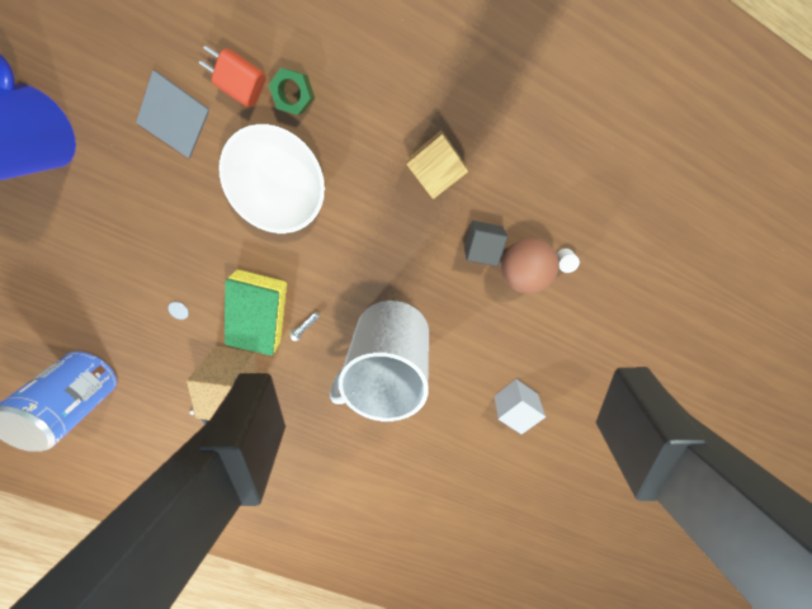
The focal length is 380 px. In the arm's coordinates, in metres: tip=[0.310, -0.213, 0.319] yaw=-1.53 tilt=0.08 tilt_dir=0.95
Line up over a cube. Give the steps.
Cube: at (437, 165)
Where the gripper would land: (436, 188)
Offset right in the picture ≈ -0.001 m
Offset up in the picture ≈ 0.028 m
Picture right, in the arm's axes = (cos(yaw), sin(yaw)) = (cos(-1.53), sin(-1.53)) = (0.041, -0.999)
Picture up, in the arm's axes = (-sin(yaw), cos(yaw)) = (0.999, 0.041)
Move = offset right × picture right + offset up × picture up = -0.001 × (0.041, -0.999) + 0.028 × (0.999, 0.041) = (0.028, 0.002) m
Goal = tip + move = (0.310, -0.213) + (0.028, 0.002) = (0.338, -0.211) m
Length of the move = √(0.028² + 0.002²) = 0.028 m
Lined up to begin with (within 0.02 m)? 0.028 ≥ 0.02, so no
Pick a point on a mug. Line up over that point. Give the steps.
Mug: at (386, 376)
Where the gripper would land: (436, 188)
Offset right in the picture ≈ -0.057 m
Offset up in the picture ≈ -0.216 m
Picture right, in the arm's axes = (cos(yaw), sin(yaw)) = (cos(-1.53), sin(-1.53)) = (0.041, -0.999)
Picture up, in the arm's axes = (-sin(yaw), cos(yaw)) = (0.999, 0.041)
Move = offset right × picture right + offset up × picture up = -0.057 × (0.041, -0.999) + (-0.216) × (0.999, 0.041) = (-0.218, 0.048) m
Goal = tip + move = (0.310, -0.213) + (-0.218, 0.048) = (0.092, -0.165) m
Length of the move = √((-0.218)² + 0.048²) = 0.223 m
Lined up to begin with (within 0.02 m)? 0.223 ≥ 0.02, so no
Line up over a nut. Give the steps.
Nut: at (281, 95)
Where the gripper would land: (436, 188)
Offset right in the picture ≈ -0.140 m
Offset up in the picture ≈ 0.084 m
Picture right, in the arm's axes = (cos(yaw), sin(yaw)) = (cos(-1.53), sin(-1.53)) = (0.041, -0.999)
Picture up, in the arm's axes = (-sin(yaw), cos(yaw)) = (0.999, 0.041)
Move = offset right × picture right + offset up × picture up = -0.140 × (0.041, -0.999) + 0.084 × (0.999, 0.041) = (0.078, 0.143) m
Goal = tip + move = (0.310, -0.213) + (0.078, 0.143) = (0.388, -0.070) m
Length of the move = √(0.078² + 0.143²) = 0.163 m
Lined up to begin with (within 0.02 m)? 0.163 ≥ 0.02, so no
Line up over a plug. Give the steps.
Plug: at (236, 76)
Where the gripper would land: (436, 188)
Offset right in the picture ≈ -0.171 m
Offset up in the picture ≈ 0.099 m
Picture right, in the arm's axes = (cos(yaw), sin(yaw)) = (cos(-1.53), sin(-1.53)) = (0.041, -0.999)
Picture up, in the arm's axes = (-sin(yaw), cos(yaw)) = (0.999, 0.041)
Move = offset right × picture right + offset up × picture up = -0.171 × (0.041, -0.999) + 0.099 × (0.999, 0.041) = (0.092, 0.175) m
Goal = tip + move = (0.310, -0.213) + (0.092, 0.175) = (0.402, -0.038) m
Length of the move = √(0.092² + 0.175²) = 0.198 m
Lined up to begin with (within 0.02 m)? 0.198 ≥ 0.02, so no
